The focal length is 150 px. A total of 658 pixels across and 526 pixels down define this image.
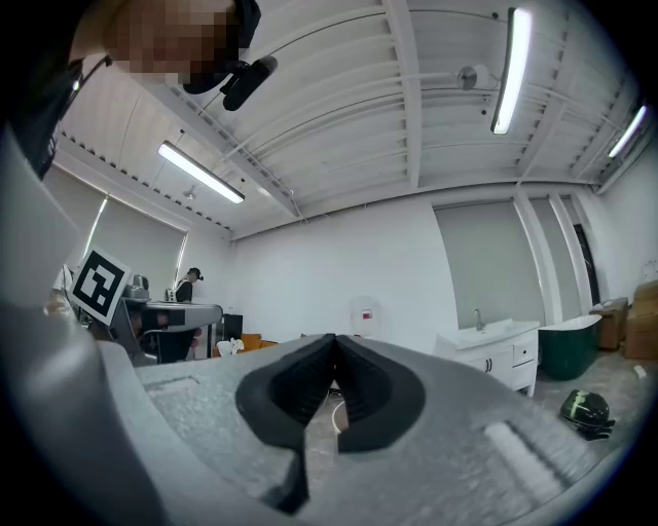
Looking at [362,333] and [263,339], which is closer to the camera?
[362,333]

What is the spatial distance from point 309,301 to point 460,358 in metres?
1.98

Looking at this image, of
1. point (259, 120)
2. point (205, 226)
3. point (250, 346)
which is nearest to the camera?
point (259, 120)

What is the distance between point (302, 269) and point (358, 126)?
2118 mm

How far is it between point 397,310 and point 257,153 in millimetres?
2625

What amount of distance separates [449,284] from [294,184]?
8.336ft

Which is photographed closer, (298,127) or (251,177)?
(298,127)

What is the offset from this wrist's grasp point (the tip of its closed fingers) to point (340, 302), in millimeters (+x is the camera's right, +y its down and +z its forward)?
(133, 592, 1993)

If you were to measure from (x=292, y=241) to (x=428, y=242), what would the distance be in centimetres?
221.6

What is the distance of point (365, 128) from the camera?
1375mm

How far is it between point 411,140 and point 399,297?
72.81 inches

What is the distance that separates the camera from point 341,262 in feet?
7.49

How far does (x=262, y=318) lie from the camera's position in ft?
8.30

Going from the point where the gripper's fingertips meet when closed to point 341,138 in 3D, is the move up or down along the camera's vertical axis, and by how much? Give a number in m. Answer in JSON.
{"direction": "up", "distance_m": 1.389}

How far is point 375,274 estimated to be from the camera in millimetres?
2038

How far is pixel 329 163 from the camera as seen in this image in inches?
72.66

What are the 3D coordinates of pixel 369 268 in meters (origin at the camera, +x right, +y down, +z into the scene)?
(0.523, 0.169, 2.097)

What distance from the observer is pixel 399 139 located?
1463 mm

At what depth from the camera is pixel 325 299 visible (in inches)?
86.61

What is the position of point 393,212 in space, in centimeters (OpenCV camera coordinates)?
(93.2, -67.3, 220.8)

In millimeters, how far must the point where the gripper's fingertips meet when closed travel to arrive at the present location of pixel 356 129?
1945

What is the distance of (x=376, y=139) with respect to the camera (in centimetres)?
149.2

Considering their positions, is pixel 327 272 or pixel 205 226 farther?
pixel 205 226

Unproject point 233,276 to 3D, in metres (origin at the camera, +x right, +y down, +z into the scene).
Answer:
(-2.243, 0.470, 3.183)

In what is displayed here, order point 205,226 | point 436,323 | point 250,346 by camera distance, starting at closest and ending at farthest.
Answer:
1. point 436,323
2. point 250,346
3. point 205,226

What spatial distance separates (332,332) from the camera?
2.01 metres

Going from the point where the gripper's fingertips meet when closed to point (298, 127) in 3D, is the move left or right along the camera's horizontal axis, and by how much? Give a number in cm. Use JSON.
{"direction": "left", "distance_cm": 34.5}
